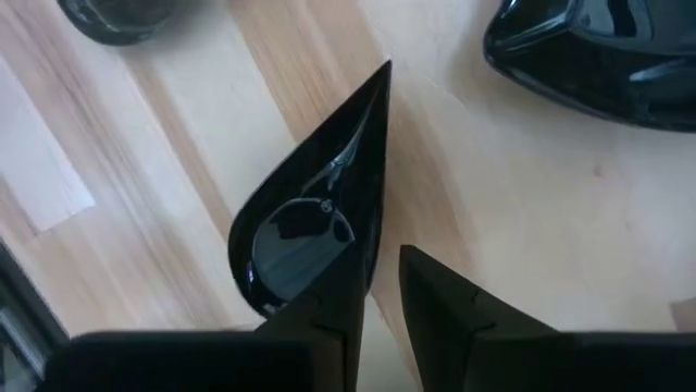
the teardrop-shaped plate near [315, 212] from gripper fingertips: 25mm.
